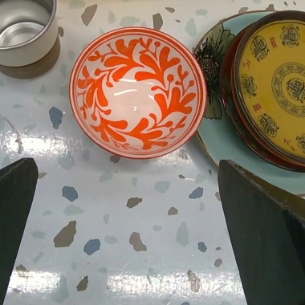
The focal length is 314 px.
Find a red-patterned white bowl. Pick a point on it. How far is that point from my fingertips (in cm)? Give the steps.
Where the fingertips would meet: pixel (126, 166), depth ~ 14.8 cm
Red-patterned white bowl: pixel (137, 91), depth ~ 30.4 cm
Forward = object depth - fingertip depth = 30.4 - 14.8 = 15.6 cm
Right of the fingertips ~ 0.2 cm
Down from the fingertips ~ -4.7 cm
Total distance = sqrt(forward**2 + right**2 + down**2) = sqrt(15.6**2 + 0.2**2 + (-4.7)**2) = 16.3 cm
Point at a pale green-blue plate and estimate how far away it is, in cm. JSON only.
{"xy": [229, 151], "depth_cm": 30.0}
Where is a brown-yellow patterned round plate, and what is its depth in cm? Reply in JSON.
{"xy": [299, 88], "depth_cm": 29.9}
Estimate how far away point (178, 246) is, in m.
0.29
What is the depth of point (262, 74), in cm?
29.4
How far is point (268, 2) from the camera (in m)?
0.37
